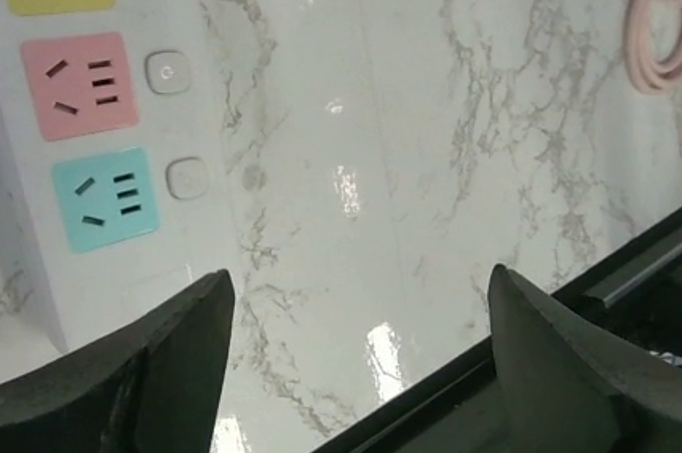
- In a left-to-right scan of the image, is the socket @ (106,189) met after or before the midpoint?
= before
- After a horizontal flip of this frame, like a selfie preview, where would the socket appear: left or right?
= right
